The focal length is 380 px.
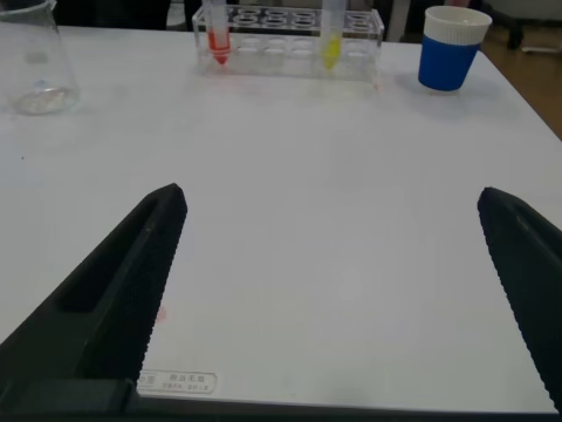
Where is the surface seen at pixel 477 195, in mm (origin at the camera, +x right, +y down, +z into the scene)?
(182, -15, 342)

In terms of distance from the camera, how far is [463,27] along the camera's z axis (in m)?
0.424

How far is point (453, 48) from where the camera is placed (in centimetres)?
44.4

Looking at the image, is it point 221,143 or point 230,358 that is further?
point 221,143

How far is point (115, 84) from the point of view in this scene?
1.646ft

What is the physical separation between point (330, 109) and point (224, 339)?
1.027ft

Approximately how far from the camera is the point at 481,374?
21.9 centimetres

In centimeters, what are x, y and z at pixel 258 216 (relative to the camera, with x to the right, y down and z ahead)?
(-1.9, 0.4, 32.2)

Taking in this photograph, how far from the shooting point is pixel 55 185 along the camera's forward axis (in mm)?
350

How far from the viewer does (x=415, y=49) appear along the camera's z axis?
60.7 centimetres

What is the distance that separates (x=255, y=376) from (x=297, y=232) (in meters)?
0.121

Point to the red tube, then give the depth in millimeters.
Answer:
(216, 35), 494 millimeters

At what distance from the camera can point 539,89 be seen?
2153 millimetres

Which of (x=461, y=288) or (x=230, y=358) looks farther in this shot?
(x=461, y=288)

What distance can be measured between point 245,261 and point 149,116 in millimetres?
247

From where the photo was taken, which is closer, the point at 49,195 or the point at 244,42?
the point at 49,195

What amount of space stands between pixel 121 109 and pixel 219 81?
131 mm

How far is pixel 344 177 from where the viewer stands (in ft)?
1.183
